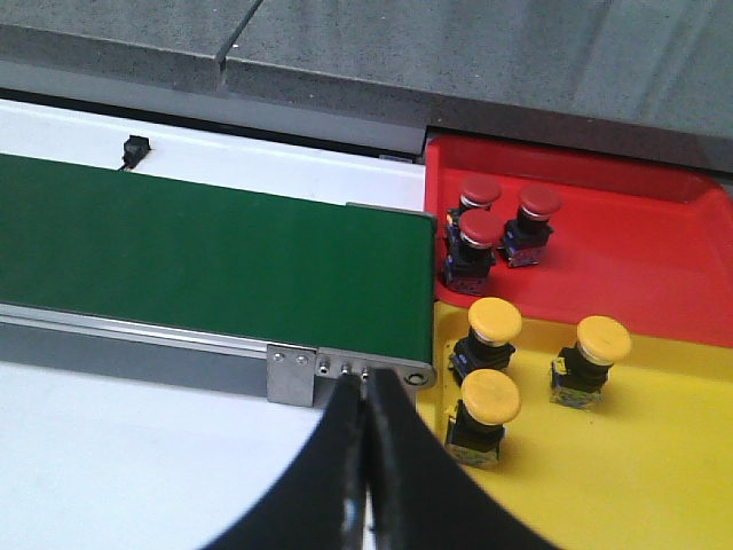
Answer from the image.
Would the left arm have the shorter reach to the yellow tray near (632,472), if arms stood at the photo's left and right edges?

No.

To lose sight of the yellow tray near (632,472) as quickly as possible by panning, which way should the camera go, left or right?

Left.

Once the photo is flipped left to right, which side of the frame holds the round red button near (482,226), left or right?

Left.

